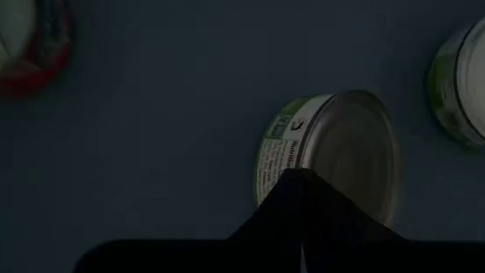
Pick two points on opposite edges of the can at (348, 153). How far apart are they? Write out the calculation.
Physical size ≈ 7.0 cm
Opposite edges: (263, 139), (399, 162)
Size in the image = √((399 − 263)² + (162 − 139)²) = 138 px
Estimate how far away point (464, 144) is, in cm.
18.2
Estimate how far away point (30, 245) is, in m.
0.173
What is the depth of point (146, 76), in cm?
17.8
